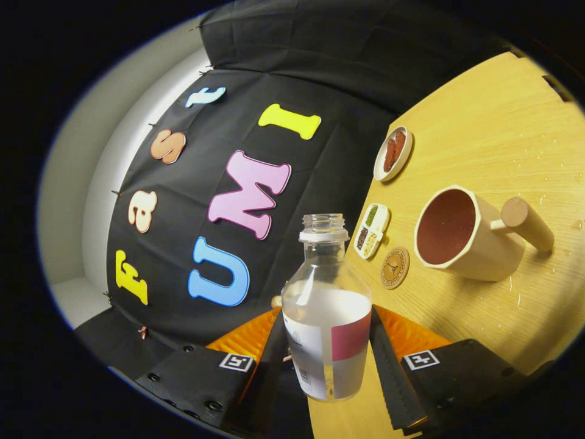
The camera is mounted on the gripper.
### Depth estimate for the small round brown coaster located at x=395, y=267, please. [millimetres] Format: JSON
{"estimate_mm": 349}

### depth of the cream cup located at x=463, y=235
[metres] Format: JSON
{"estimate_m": 0.161}

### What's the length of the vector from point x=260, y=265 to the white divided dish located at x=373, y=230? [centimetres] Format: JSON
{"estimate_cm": 49.0}

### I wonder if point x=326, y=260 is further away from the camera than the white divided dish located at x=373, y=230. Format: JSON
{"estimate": false}

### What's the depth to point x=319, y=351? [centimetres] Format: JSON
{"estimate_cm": 9.7}

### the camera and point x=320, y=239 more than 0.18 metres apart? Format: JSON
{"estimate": false}

